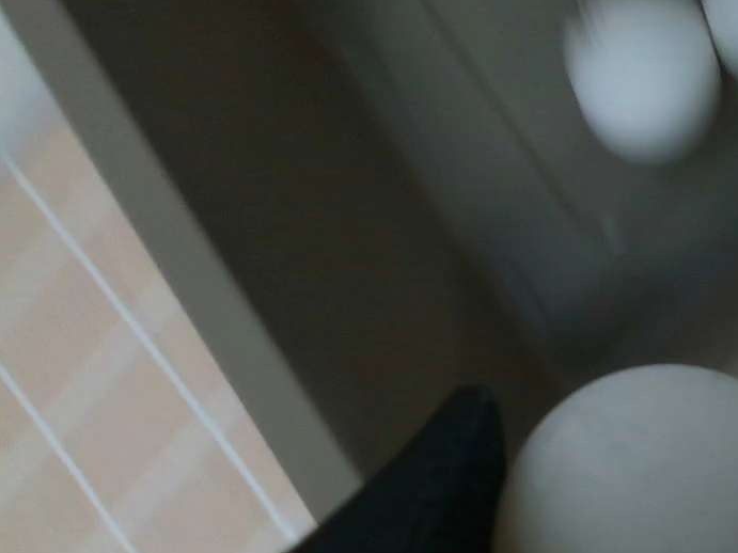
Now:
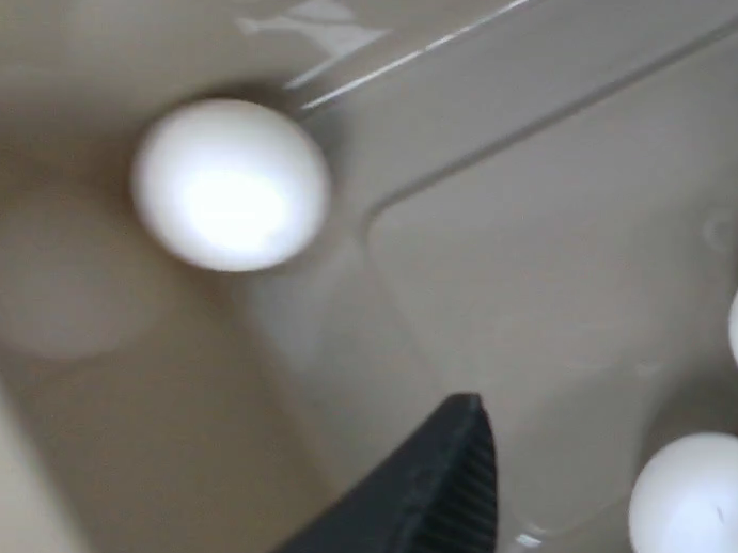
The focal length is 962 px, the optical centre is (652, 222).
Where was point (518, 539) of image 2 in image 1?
[573, 205]
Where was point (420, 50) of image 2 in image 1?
out of view
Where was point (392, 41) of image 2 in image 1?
out of view
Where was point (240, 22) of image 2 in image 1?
out of view
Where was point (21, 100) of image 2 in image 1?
out of view
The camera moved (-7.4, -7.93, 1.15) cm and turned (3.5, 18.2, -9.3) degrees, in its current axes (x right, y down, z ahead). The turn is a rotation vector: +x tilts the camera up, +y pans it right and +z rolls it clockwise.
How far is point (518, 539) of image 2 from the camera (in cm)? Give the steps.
In image 1: (573, 205)
Lens distortion: small
Corrected for the turn = (573, 205) rotated by (-3.5, -18.2, 9.3) degrees = (246, 225)
Disparity in y = 225 - 539 = -314 px
Pixels from centre = 225 - 222 = 3 px
Depth = (focal length × move down - pixels from centre × move ahead) / disparity = (962 × (-7.93) - 3 × 1.15) / (-314) = (-7628.66 - 3.45) / (-314) = -7632.11 / (-314) = 24.3 cm
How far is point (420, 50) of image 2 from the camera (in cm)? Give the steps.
In image 1: out of view, so can't triangulate
Depth by eye ≈ 25.7 cm
